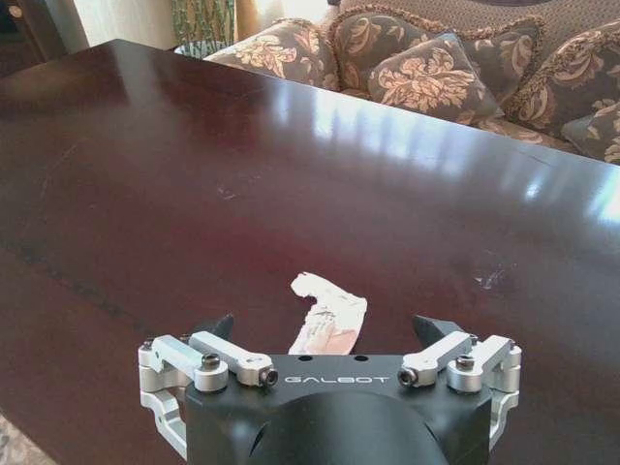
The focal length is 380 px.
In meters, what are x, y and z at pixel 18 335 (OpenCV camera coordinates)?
(-0.173, 0.062, 0.228)

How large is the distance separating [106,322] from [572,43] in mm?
1387

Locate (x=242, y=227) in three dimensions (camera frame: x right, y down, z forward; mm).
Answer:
(-49, -5, 300)

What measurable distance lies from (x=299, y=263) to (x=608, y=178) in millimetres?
312

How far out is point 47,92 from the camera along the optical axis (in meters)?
0.471

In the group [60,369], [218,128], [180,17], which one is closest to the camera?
[60,369]

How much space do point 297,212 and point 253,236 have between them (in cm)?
4.5

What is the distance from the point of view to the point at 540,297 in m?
0.255

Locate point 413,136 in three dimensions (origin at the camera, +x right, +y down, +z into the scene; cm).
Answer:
(11.6, -10.5, 40.6)

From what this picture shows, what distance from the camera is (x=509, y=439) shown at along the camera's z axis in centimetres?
19.0

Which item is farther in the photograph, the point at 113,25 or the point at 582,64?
the point at 113,25

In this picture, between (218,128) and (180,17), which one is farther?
(180,17)

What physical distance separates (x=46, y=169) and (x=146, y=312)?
0.691 feet

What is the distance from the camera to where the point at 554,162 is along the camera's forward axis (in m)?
0.372

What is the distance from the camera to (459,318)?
0.242 metres

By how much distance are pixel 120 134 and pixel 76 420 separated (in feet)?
0.988

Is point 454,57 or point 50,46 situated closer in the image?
point 454,57

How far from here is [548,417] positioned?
7.74 inches

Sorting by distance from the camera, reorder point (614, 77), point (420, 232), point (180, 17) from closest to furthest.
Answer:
point (420, 232)
point (614, 77)
point (180, 17)

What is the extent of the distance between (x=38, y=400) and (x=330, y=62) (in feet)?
4.606

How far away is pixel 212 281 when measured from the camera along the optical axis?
261 millimetres

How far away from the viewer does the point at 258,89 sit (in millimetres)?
485

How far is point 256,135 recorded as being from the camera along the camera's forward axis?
40.5 cm
